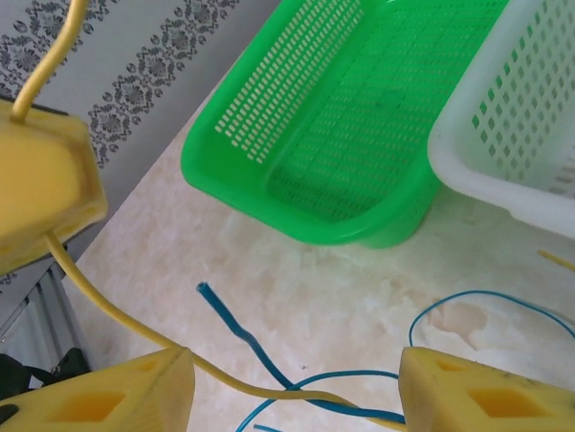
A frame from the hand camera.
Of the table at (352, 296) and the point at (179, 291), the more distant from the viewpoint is the point at (179, 291).
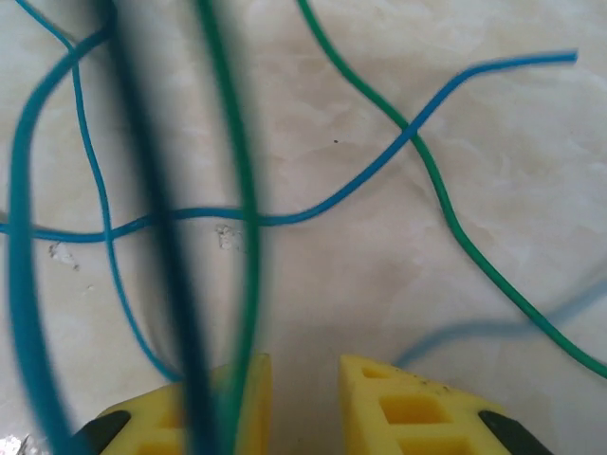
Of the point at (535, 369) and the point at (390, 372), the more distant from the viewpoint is the point at (535, 369).
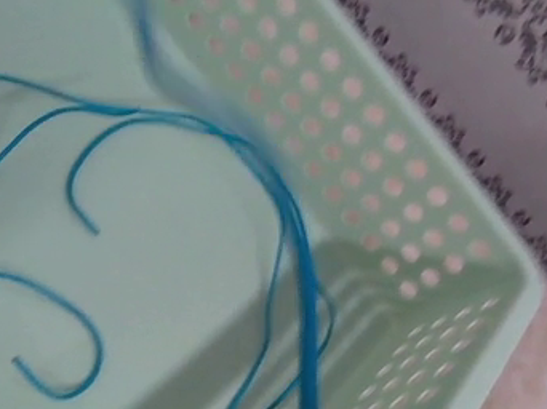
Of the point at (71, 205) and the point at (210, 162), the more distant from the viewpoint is the point at (210, 162).
